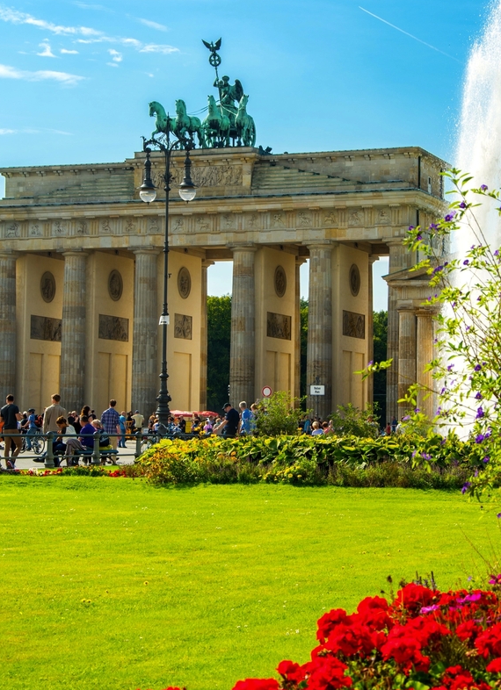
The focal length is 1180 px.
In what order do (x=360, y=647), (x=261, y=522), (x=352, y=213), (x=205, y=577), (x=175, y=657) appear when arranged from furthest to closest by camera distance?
(x=352, y=213), (x=261, y=522), (x=205, y=577), (x=175, y=657), (x=360, y=647)

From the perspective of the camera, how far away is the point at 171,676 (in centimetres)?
981

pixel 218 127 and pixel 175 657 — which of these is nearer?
pixel 175 657

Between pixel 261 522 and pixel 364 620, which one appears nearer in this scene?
pixel 364 620

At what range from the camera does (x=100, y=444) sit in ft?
117

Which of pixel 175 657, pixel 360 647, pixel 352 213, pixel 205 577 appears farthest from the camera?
pixel 352 213

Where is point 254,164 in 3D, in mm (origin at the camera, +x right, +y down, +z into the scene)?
(242, -11125, 72668)

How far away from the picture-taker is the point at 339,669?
6953 mm

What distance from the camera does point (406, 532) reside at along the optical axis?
19.1m

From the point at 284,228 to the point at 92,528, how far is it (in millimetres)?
53041

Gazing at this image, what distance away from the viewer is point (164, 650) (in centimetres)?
1080

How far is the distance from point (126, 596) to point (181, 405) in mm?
65142

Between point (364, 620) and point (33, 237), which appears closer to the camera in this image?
point (364, 620)

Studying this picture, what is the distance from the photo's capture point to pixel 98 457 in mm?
33413

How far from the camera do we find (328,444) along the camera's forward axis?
30.1 metres

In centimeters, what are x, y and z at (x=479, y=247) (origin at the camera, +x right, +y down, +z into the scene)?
(211, -90, 1089)

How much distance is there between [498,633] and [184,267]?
70109mm

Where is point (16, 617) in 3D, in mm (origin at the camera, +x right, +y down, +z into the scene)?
(-2420, 2820, 12167)

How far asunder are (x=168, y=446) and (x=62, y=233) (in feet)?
158

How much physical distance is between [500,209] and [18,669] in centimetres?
587

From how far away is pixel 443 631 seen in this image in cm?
813

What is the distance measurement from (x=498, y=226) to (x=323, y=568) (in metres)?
20.5

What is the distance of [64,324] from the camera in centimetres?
7600
